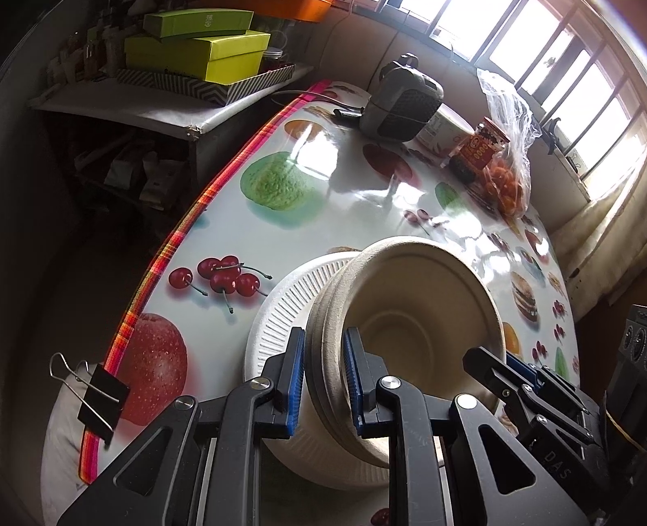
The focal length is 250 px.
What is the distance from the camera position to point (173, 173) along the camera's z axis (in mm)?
458

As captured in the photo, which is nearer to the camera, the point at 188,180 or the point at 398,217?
the point at 398,217

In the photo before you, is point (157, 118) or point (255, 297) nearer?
point (255, 297)

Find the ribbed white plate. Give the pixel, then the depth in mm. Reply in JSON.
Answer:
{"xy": [278, 308], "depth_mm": 155}

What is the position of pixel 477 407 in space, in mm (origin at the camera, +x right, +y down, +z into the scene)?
(50, 46, 60)

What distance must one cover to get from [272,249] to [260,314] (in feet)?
0.223

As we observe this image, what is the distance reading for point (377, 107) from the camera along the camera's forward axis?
0.992ft

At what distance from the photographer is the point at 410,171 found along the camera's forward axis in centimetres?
35.0

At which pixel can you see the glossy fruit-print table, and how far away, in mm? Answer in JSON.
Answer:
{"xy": [323, 217], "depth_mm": 238}

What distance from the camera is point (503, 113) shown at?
1.147 ft

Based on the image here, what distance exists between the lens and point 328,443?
0.385ft

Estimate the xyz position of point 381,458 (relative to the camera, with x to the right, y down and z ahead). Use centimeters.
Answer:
(2.6, 8.6, 8.4)

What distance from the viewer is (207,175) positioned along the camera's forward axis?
38.8 cm

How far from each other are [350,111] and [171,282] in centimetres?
37.2

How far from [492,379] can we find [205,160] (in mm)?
451

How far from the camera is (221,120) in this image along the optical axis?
0.299 metres

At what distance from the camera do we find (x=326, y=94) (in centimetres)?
41.0

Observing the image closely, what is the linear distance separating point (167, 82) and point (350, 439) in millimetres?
505

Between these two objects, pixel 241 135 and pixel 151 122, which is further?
pixel 241 135
